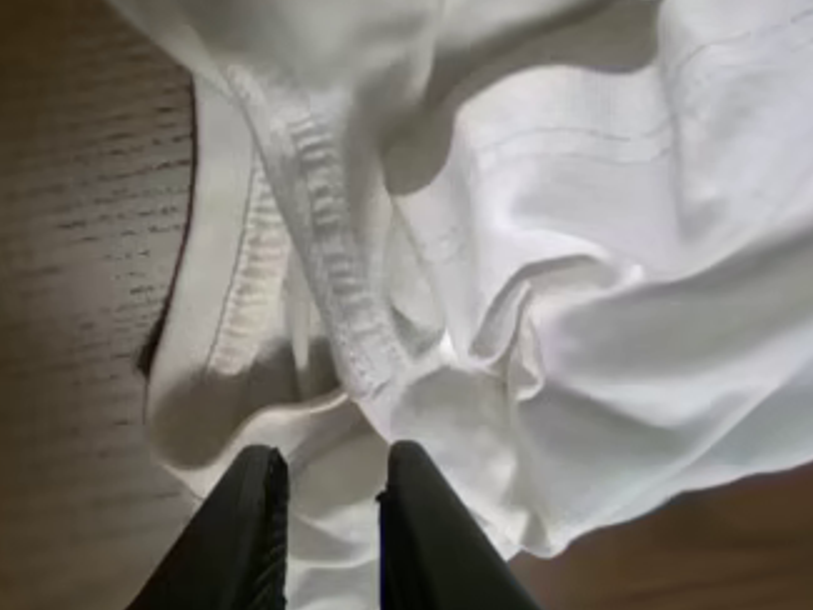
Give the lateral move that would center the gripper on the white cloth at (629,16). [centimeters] For the white cloth at (629,16): 5.3 cm right.
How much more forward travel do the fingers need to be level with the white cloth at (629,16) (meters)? 0.066 m more.
